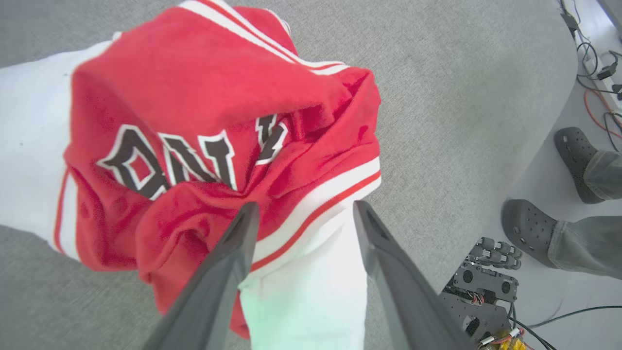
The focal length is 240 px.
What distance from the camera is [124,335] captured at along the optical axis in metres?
0.14

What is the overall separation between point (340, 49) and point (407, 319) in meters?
0.21

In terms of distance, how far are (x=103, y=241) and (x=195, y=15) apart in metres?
0.12

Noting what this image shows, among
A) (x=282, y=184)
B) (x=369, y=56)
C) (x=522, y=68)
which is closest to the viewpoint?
(x=282, y=184)

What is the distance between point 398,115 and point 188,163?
0.584 feet

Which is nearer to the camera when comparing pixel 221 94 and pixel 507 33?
pixel 221 94

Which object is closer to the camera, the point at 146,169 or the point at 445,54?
the point at 146,169

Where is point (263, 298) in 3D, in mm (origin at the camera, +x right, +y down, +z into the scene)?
(-24, 66, 117)

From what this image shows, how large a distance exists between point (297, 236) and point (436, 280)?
0.17m

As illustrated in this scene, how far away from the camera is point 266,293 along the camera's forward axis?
117mm

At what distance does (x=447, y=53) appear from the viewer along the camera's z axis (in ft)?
0.81

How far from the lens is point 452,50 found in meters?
0.25

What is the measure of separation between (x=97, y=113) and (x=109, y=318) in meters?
0.13

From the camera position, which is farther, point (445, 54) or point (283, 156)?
point (445, 54)

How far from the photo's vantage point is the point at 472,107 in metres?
0.25

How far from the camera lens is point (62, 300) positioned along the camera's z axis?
0.433 ft

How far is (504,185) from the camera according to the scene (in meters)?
0.25

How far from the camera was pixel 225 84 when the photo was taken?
8.9cm

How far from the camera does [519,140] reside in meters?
0.26

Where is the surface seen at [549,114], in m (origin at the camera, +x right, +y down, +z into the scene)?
(0.300, -0.065, 0.286)

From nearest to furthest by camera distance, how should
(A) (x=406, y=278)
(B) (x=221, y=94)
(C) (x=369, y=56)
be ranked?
(A) (x=406, y=278), (B) (x=221, y=94), (C) (x=369, y=56)

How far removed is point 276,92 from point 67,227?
13.4 centimetres

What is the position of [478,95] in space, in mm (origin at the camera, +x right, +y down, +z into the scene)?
(180, -77, 251)
